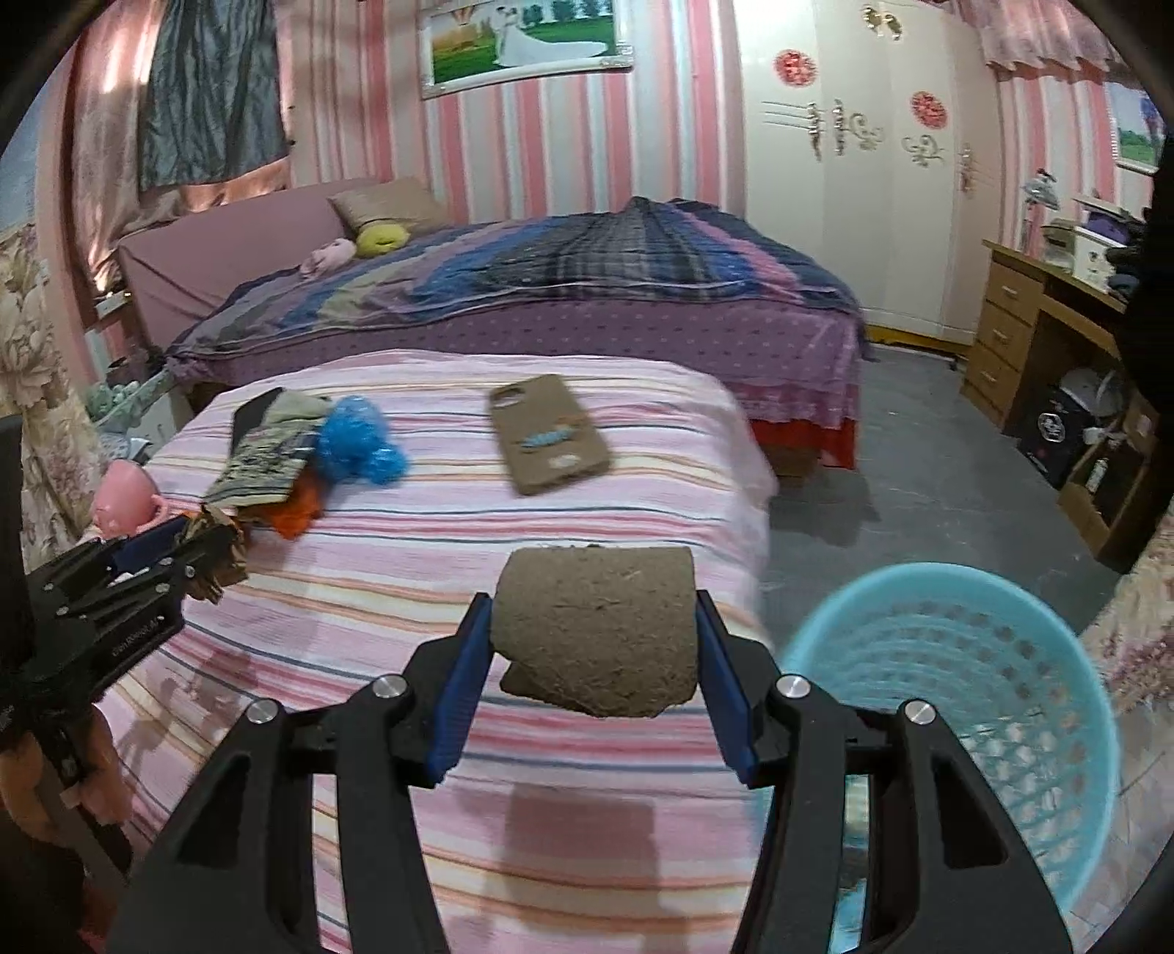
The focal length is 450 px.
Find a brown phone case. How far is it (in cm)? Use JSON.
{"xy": [548, 439], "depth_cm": 33.5}
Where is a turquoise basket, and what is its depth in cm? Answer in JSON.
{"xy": [955, 637], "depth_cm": 21.8}
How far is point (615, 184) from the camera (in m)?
2.28
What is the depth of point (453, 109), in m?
2.03
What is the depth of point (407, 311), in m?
0.90
